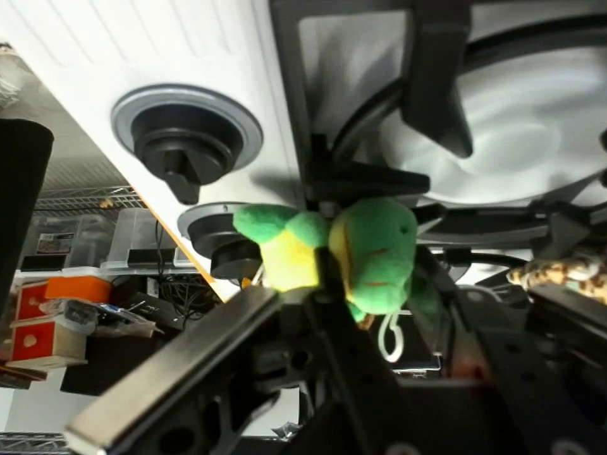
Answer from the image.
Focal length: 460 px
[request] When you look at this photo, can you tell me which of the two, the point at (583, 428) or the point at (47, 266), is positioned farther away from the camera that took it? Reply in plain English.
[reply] In this photo, of the point at (583, 428) and the point at (47, 266), the more distant one is the point at (47, 266).
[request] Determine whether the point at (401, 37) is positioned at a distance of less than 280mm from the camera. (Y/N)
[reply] Y.
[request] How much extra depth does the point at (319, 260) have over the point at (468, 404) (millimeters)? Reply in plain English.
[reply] The distance from the camera to the point at (319, 260) minus the distance to the point at (468, 404) comes out to 61mm.
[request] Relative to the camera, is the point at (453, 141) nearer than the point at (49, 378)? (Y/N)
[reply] Y.
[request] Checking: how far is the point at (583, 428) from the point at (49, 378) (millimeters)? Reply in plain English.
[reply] Measured point to point, the point at (583, 428) and the point at (49, 378) are 1553mm apart.
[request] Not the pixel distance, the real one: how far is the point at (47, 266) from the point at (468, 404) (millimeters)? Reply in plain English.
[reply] Taking depth into account, the point at (47, 266) and the point at (468, 404) are 1366mm apart.
